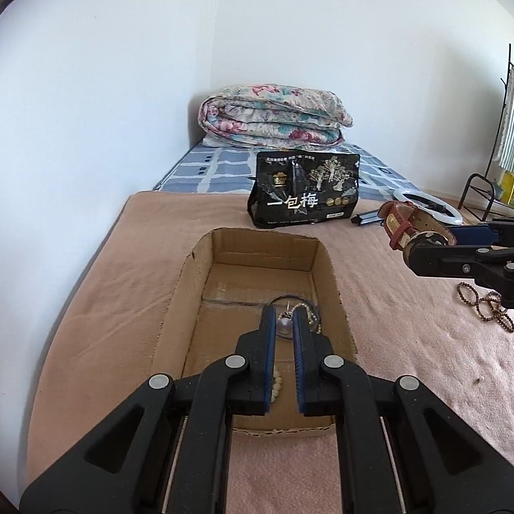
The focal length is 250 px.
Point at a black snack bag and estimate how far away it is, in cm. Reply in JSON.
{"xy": [305, 187], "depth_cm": 47.9}
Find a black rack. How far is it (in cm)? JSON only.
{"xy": [485, 214], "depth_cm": 146.9}
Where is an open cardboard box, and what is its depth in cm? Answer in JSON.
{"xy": [186, 287], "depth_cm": 26.8}
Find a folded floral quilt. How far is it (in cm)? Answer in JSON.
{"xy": [273, 116], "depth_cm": 103.4}
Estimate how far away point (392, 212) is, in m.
0.158
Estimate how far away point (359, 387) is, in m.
0.065
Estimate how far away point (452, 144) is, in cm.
162.8
